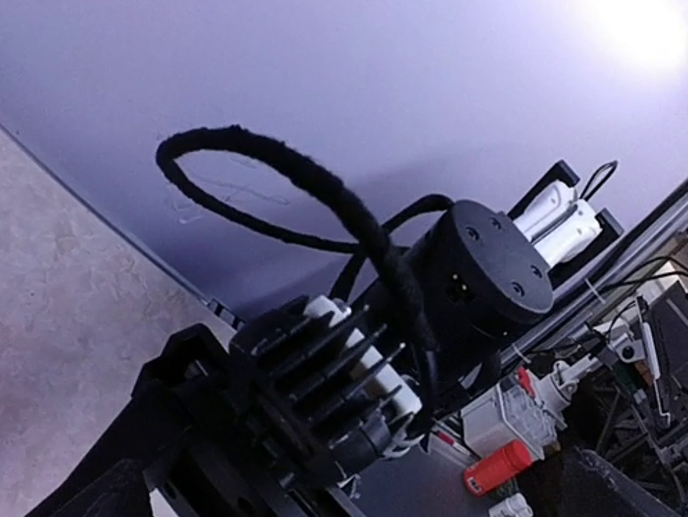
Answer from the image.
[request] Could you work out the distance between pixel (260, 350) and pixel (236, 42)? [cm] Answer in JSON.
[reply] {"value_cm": 54.0}
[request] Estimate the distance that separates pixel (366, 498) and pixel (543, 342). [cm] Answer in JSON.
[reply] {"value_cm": 34.1}
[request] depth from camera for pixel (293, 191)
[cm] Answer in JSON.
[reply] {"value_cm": 61.9}
